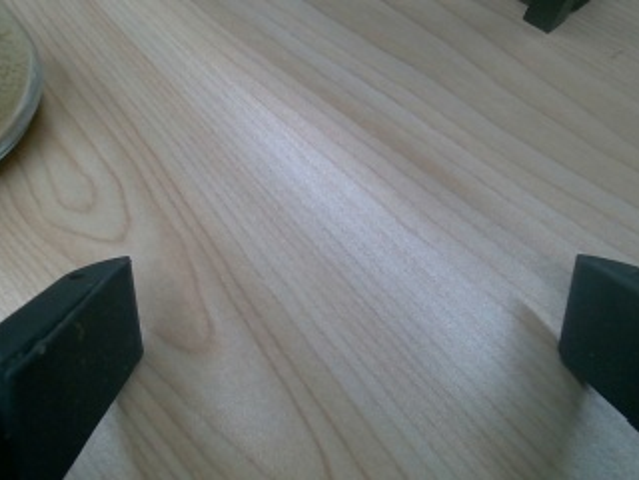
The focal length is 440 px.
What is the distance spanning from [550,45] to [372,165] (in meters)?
0.093

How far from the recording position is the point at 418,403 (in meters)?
0.104

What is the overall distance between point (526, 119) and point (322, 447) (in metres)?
0.122

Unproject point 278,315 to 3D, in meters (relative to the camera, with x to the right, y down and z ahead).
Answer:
(-0.011, 0.019, 0.113)

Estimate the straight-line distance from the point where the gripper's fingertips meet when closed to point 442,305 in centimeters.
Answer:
2.9

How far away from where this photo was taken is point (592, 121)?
149 mm

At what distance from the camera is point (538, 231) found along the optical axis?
0.127m

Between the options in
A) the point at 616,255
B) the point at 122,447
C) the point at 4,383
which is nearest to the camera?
the point at 4,383

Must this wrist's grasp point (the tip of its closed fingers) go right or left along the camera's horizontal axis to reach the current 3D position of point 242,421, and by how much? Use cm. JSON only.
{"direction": "left", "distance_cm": 2.3}

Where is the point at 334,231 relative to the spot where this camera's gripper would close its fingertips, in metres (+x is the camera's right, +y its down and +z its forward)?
(-0.001, -0.009, 0.013)

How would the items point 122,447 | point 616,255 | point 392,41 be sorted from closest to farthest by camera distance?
point 122,447, point 616,255, point 392,41

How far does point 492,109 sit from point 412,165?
3.9 centimetres

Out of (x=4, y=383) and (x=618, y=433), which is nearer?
(x=4, y=383)

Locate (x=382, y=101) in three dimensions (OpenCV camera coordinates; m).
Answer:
(0.022, -0.048, 0.151)

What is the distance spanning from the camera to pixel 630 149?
0.143 metres

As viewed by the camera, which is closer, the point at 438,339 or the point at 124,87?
the point at 438,339

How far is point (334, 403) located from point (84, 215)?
8.9 centimetres

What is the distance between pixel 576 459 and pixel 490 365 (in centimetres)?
2.6

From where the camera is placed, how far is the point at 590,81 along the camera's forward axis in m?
0.159

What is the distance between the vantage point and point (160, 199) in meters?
0.129

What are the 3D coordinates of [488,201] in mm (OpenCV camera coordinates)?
(51, -12, 132)

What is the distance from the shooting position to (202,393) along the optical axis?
10.3cm

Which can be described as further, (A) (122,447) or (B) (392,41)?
(B) (392,41)

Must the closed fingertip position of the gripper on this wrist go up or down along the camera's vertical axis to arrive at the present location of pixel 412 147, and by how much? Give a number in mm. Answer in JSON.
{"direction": "up", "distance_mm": 37}

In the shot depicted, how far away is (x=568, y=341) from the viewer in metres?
0.091

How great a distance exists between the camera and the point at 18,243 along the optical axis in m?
0.120
